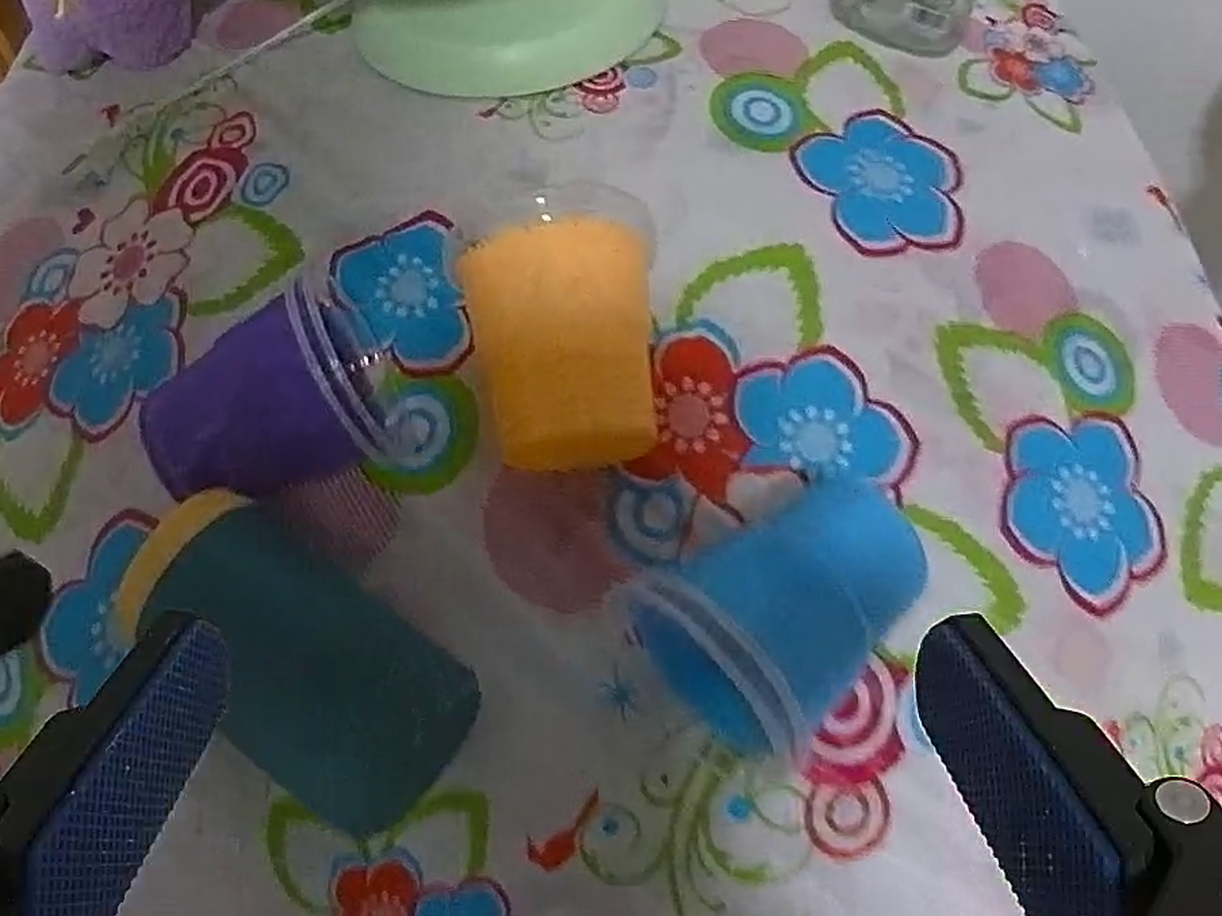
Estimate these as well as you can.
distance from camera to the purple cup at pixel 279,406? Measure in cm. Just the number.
25.4
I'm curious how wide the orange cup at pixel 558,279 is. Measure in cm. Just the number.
5.9
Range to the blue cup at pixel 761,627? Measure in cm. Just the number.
20.3
